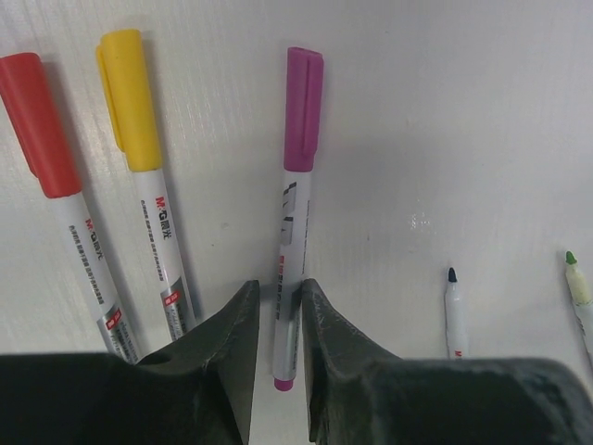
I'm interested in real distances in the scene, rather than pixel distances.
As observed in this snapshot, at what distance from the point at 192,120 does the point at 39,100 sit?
44 mm

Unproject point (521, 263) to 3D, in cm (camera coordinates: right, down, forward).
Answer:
(11.0, 1.9, 17.9)

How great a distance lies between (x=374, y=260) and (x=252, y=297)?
61 mm

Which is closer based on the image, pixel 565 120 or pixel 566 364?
pixel 565 120

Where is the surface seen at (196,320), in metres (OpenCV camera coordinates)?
(-0.043, 0.039, 0.150)

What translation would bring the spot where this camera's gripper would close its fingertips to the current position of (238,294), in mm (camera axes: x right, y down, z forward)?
(-13, -1, -24)

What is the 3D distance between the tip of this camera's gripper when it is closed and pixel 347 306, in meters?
0.04

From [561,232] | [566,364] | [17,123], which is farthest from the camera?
[566,364]

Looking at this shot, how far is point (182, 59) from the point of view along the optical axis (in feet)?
0.39

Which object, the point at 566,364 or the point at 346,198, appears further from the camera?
the point at 566,364

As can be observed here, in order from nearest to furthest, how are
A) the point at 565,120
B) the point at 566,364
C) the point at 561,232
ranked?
1. the point at 565,120
2. the point at 561,232
3. the point at 566,364

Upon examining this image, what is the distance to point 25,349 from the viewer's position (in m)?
0.14

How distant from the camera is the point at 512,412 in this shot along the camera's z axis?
0.098 feet

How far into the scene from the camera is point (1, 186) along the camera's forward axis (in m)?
0.12

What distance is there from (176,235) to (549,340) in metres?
0.21

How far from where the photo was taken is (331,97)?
0.13m

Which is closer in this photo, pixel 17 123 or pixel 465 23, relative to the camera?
pixel 17 123

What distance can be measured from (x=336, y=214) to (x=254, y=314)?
0.05m

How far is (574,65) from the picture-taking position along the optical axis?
0.15 m

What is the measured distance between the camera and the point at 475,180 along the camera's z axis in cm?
15.8

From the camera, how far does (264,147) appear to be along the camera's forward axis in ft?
0.43

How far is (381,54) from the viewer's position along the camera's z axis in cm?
13.1

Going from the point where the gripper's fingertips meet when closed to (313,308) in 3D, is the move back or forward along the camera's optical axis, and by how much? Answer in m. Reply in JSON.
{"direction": "back", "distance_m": 0.040}

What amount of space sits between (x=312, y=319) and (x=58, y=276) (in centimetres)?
9.8

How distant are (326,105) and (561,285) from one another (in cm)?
16.1

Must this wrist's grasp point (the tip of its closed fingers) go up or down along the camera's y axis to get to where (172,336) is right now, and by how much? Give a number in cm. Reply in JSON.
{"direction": "down", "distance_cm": 1.9}

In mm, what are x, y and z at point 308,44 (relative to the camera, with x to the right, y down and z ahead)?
(2, -63, 124)
